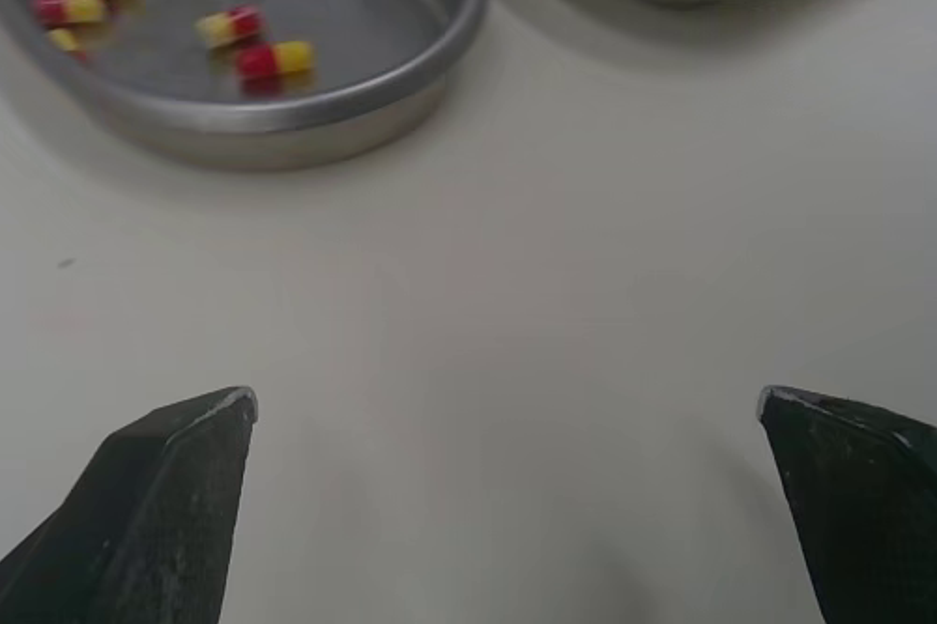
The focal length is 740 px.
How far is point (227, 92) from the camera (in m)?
0.169
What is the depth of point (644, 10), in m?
0.194
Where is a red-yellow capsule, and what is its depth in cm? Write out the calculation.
Location: (264, 60)
Opposite edges: (237, 65), (313, 55)
Size in pixels = √((313 − 237)² + (65 − 55)²) = 77 px
Real size ≈ 1.8 cm
Distance from the camera = focal length × real size ÷ size in pixels = 740 × 1.8 ÷ 77 = 17.3 cm
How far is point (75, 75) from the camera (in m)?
0.143
